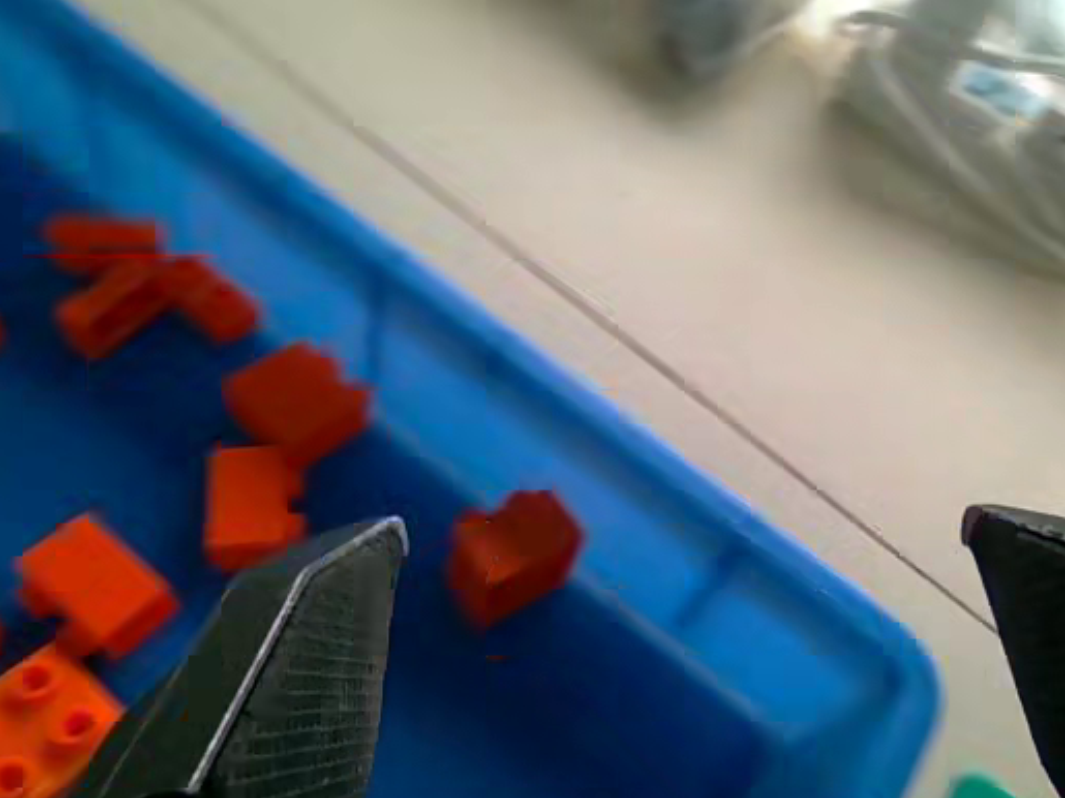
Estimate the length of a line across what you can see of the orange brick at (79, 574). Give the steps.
Real size ≈ 3.3 cm
Edge pixels: (48, 536), (138, 645)
Apparent size = √((138 - 48)² + (645 - 536)²) = 141 px
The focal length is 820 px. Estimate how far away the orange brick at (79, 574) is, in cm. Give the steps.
Depth = focal length · real size / apparent size = 820 · 3.3 / 141 = 19.2 cm
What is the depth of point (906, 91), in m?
0.370
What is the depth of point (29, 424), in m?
0.211
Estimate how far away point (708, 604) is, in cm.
21.2
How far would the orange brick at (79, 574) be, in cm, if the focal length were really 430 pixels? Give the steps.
Depth = focal length · real size / apparent size = 430 · 3.3 / 141 = 10.1 cm
